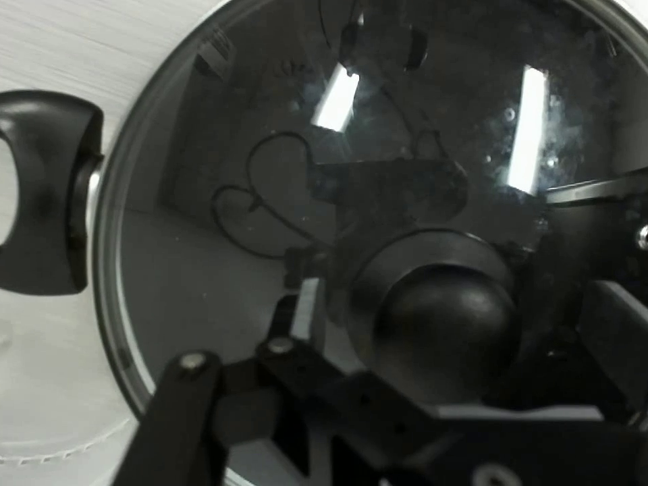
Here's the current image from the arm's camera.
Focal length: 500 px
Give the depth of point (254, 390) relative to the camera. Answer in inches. 4.5 inches
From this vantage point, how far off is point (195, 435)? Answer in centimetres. 9.2 centimetres
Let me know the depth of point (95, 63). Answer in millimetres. 282 millimetres
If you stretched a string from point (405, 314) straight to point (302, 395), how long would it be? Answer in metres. 0.051 metres
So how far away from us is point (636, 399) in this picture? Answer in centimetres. 12.8 centimetres
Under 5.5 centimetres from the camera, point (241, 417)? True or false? false
